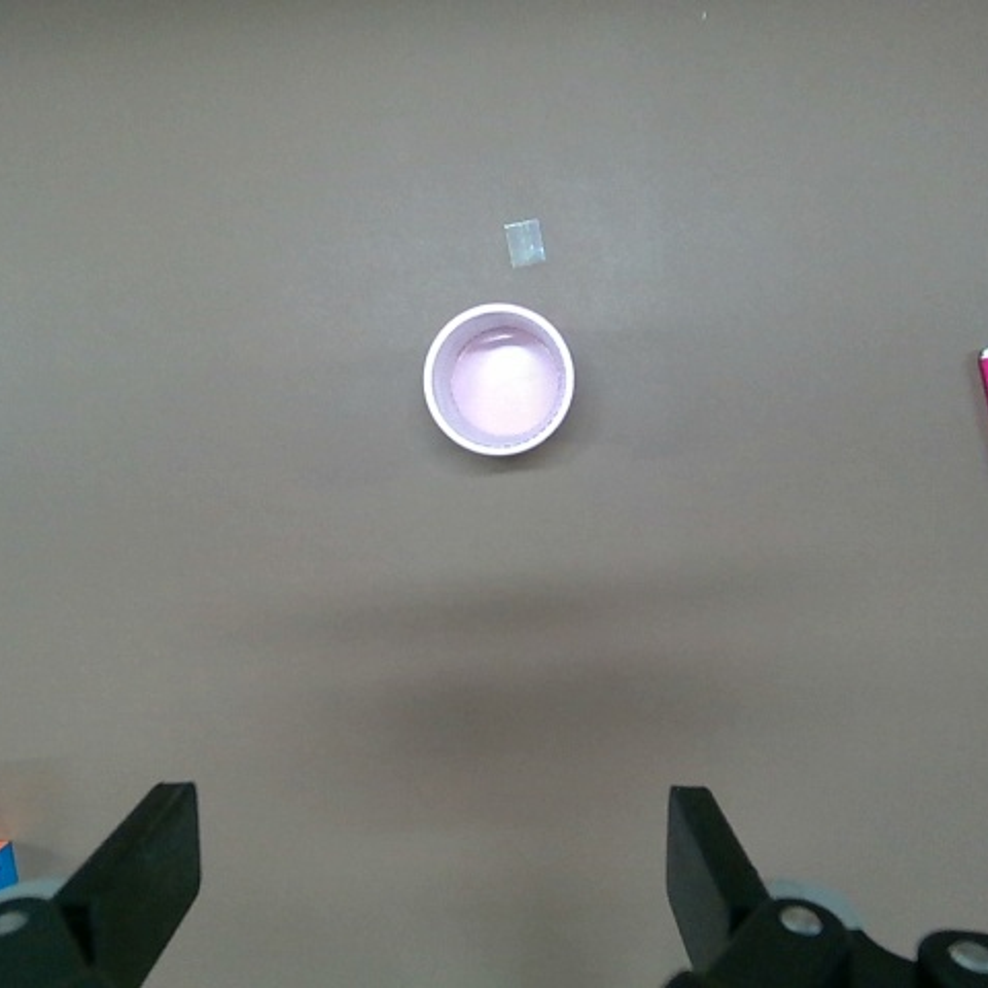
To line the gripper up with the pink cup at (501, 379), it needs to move 20 mm to the right.
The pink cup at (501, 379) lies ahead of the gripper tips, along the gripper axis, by 415 mm.
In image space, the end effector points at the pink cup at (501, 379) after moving up.
